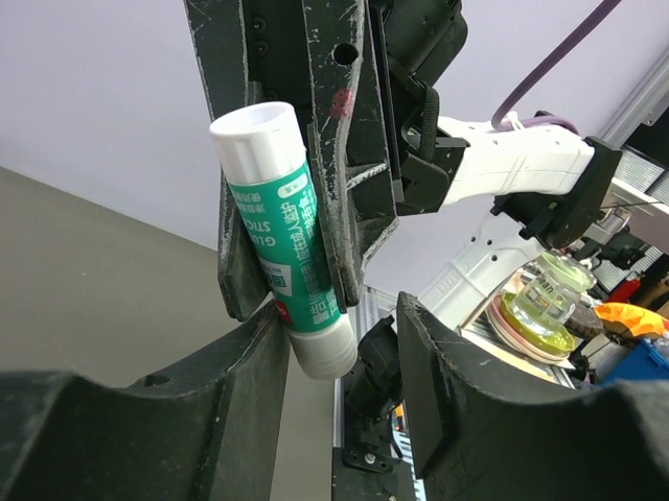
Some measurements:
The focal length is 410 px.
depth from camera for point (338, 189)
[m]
0.104
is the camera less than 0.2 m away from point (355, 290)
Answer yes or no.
Yes.
